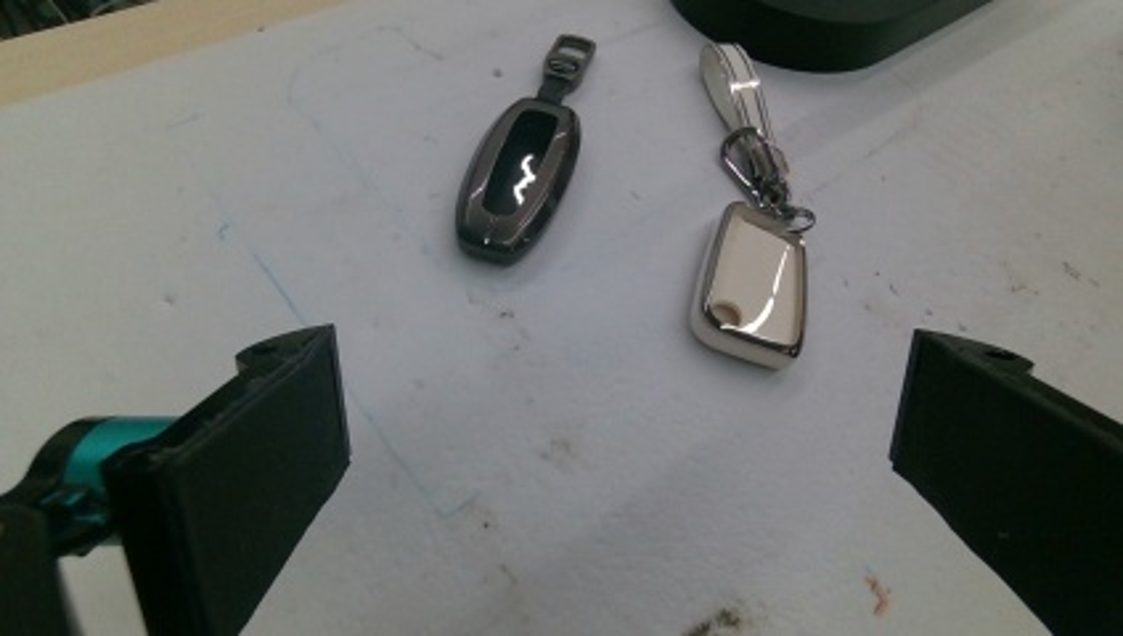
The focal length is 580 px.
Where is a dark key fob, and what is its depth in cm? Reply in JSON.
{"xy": [515, 178], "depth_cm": 23.0}
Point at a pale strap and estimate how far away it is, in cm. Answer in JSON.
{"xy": [734, 75], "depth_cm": 27.6}
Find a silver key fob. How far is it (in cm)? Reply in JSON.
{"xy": [748, 282], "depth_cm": 21.7}
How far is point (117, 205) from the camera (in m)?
0.224
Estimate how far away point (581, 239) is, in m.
0.238
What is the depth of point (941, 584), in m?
0.181
